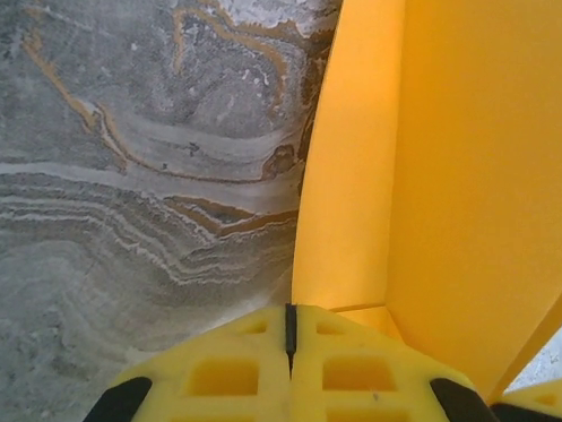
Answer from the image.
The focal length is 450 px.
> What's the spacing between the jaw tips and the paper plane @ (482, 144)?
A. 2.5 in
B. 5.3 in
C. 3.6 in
A
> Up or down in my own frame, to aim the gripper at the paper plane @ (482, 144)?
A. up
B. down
A
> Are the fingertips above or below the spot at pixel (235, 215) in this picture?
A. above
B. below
B
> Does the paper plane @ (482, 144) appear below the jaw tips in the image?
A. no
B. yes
A
